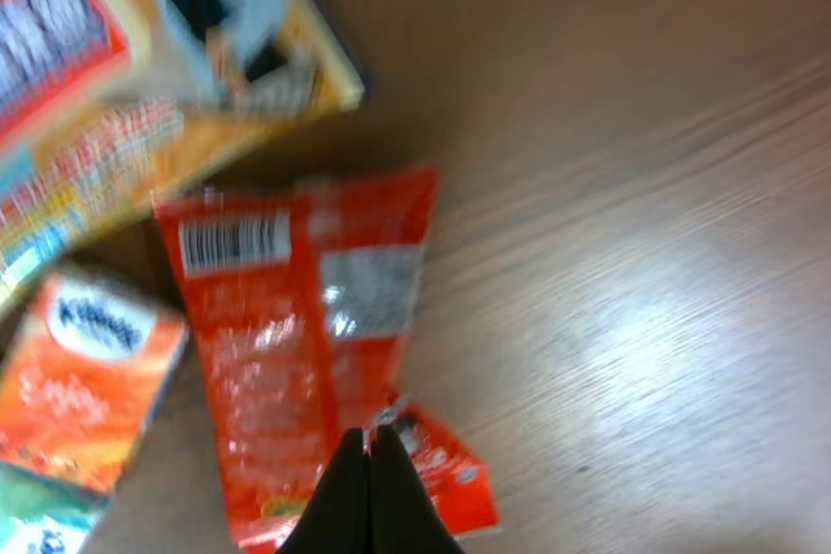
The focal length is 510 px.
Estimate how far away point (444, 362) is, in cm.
23.8
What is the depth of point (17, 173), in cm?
17.1
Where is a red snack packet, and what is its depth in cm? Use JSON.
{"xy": [296, 264], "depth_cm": 18.0}
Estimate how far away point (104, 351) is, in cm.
18.7
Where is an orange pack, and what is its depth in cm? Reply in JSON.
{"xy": [65, 413], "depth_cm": 18.6}
